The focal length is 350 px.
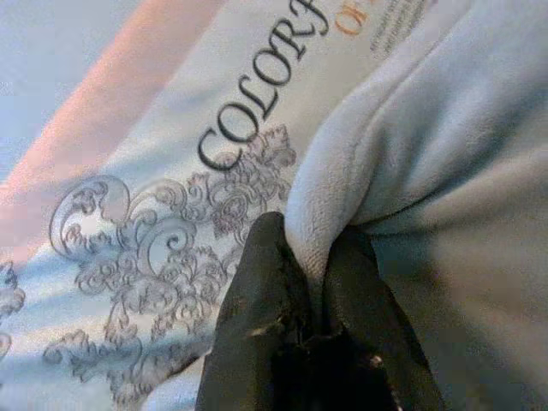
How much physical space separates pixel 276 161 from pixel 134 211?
0.576 ft

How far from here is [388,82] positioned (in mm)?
80

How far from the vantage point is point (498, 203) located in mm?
86

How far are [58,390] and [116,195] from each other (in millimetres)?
202

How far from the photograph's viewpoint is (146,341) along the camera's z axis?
369 mm

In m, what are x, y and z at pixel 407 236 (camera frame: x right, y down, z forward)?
(0.036, 0.008, 0.091)

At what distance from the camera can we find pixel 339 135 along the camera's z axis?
0.076m

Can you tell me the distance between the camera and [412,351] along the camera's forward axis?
60 mm

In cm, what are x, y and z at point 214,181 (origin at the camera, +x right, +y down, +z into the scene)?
(-6.5, -2.7, 41.5)

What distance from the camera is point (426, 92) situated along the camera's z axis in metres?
0.081

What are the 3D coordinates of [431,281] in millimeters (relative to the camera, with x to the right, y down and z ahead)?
(42, 20, 90)

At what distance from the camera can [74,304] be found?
36.8 centimetres

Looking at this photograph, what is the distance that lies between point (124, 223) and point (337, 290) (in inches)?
14.53

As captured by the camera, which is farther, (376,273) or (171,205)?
(171,205)

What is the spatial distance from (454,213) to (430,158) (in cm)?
1.6

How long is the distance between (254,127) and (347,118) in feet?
1.209

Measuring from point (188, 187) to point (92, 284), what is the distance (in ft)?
0.474

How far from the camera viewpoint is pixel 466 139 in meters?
0.082

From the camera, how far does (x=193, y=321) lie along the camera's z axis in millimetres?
381

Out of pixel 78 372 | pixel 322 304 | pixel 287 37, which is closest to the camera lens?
pixel 322 304

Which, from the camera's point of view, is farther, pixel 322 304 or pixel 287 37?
pixel 287 37

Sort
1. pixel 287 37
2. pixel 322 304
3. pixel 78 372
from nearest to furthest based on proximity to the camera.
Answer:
pixel 322 304 < pixel 78 372 < pixel 287 37
